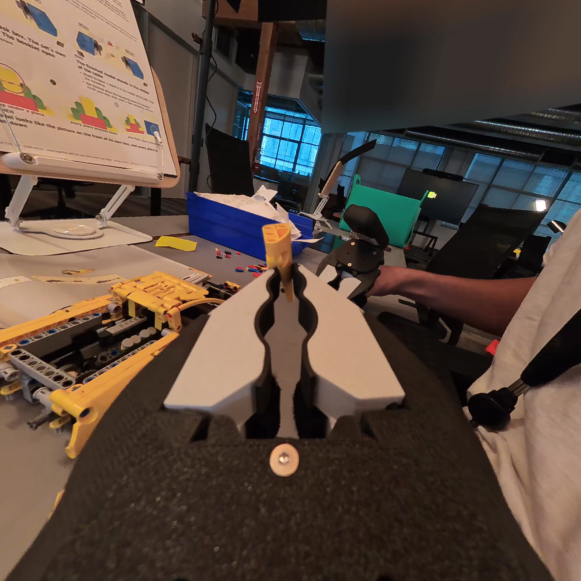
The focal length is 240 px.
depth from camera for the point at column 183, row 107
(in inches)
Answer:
169.3 inches.
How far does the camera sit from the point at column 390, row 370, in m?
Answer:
0.073 metres.
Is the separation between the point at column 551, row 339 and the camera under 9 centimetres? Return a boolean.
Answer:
False
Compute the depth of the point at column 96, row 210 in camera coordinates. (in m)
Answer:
2.619 metres.
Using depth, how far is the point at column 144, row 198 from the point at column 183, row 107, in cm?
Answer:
184.5 centimetres.
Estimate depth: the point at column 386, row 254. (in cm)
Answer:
111.2 centimetres.
